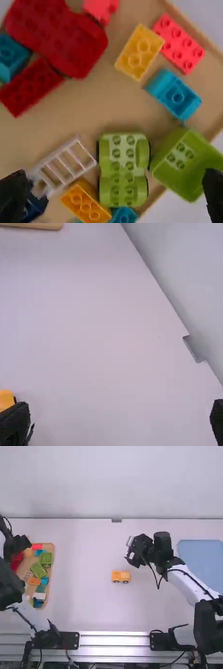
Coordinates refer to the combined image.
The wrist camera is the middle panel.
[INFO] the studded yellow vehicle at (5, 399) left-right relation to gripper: Left.
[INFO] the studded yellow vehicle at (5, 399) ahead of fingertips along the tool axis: 3.6 inches.
